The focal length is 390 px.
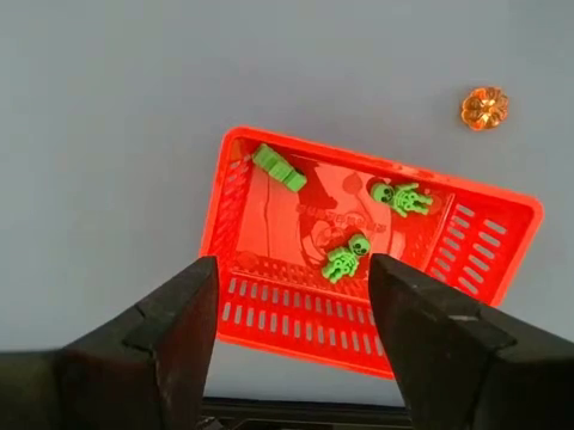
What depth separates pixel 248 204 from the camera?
0.771 feet

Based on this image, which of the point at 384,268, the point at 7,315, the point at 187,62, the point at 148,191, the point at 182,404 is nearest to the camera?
the point at 182,404

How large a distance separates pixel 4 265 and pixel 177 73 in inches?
6.85

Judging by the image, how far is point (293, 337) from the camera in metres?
0.215

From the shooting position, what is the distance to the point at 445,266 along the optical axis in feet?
0.770

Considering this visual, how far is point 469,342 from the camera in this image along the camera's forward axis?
0.222 feet

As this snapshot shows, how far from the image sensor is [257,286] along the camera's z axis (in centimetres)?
24.5

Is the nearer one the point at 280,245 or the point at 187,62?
the point at 187,62

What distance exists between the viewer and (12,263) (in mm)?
244

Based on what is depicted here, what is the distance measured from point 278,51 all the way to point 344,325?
6.37 inches

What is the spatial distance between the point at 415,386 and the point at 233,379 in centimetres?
21.7

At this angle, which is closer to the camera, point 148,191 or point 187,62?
point 187,62

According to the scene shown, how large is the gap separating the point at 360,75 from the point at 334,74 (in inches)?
0.57

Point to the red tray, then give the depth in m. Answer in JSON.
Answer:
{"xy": [248, 240], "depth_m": 0.242}

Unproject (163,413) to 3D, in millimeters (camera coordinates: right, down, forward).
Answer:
(-20, 33, 62)

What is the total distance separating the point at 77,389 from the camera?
35mm

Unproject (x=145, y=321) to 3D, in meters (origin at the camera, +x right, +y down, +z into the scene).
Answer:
(-0.025, 0.019, 0.065)

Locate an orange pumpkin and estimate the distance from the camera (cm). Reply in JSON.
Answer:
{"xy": [484, 109], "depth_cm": 21.7}

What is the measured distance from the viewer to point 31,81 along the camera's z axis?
0.211m
